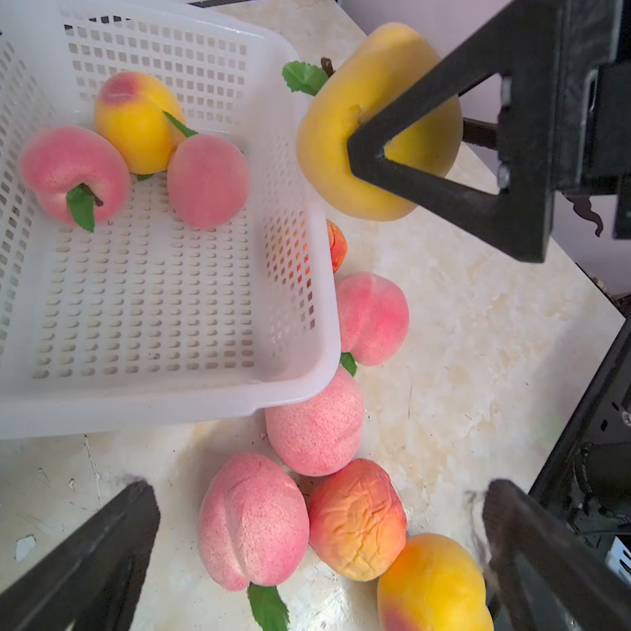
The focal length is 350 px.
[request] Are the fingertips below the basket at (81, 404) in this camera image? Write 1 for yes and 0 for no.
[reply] 1.
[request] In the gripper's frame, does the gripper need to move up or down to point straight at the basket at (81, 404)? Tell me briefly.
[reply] It's down in the gripper's frame.
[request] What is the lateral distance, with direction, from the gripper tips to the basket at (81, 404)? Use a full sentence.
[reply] Measured left/right from the fingertips, the basket at (81, 404) sits 4.9 inches to the left.
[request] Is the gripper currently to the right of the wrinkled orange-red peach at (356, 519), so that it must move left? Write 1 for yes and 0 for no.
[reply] 0
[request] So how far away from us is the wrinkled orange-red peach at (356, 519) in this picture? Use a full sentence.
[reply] The wrinkled orange-red peach at (356, 519) sits 9.6 inches from the camera.
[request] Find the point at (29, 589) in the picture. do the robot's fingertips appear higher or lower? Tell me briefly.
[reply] The robot's fingertips are higher in the picture.
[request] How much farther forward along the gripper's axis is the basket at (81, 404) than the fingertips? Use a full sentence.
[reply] Measured along the approach axis, the fingertips are short of the basket at (81, 404) by 3.2 inches.
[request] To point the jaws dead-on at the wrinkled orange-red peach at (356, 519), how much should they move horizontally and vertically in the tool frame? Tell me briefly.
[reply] Go 1.1 inches to the right and 5.8 inches down.
